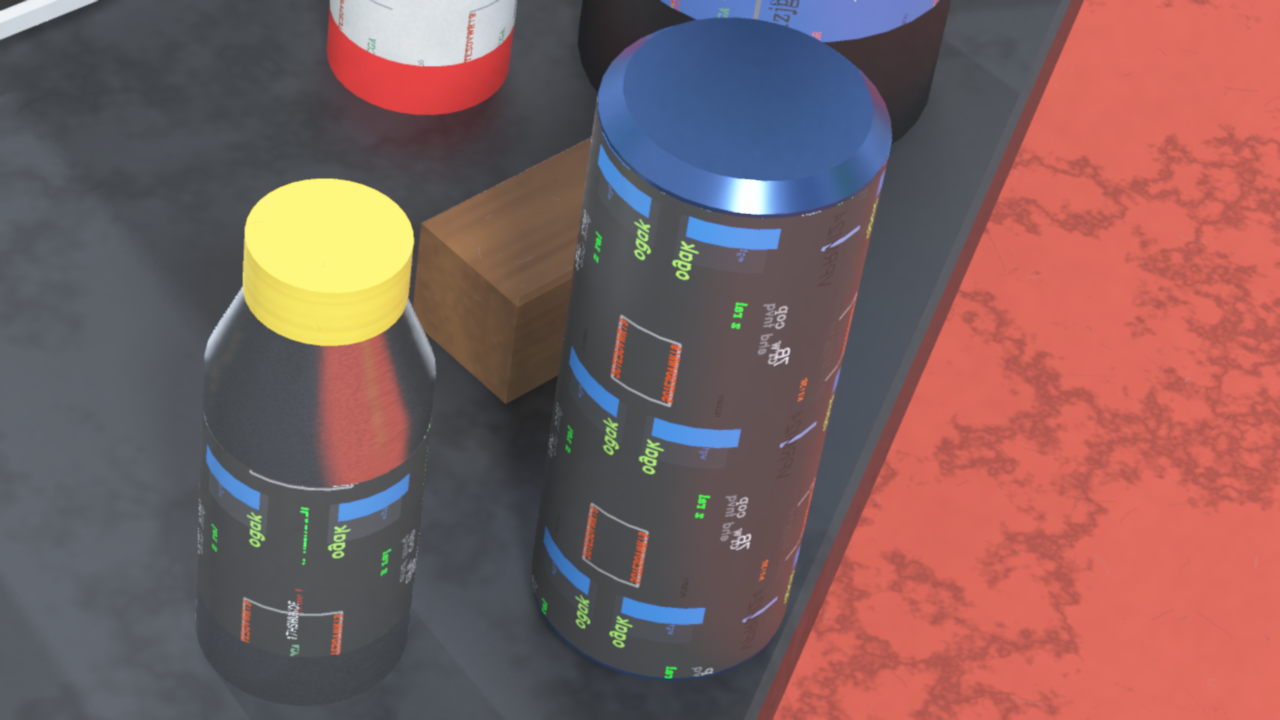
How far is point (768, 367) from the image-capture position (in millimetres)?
593

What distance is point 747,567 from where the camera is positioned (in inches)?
24.96

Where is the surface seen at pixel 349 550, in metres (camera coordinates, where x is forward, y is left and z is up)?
(0.613, 0.054, -0.036)

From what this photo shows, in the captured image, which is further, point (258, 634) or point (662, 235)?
point (258, 634)

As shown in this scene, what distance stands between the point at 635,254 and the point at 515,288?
0.364 feet

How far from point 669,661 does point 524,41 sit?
20.5cm

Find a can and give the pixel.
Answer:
(703, 341)

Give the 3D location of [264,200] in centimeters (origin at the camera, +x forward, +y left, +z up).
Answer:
(58.8, 6.8, 2.9)

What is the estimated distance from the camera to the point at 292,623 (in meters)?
0.625

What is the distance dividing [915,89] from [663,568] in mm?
193

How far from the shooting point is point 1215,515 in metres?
1.797

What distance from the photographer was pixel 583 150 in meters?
0.723

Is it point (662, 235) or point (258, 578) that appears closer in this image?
point (662, 235)

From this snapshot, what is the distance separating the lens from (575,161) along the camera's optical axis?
0.720 meters

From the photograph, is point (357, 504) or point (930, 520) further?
point (930, 520)

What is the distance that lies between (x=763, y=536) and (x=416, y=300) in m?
0.123

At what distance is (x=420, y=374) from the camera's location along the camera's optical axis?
600mm

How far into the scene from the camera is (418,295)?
2.345 feet
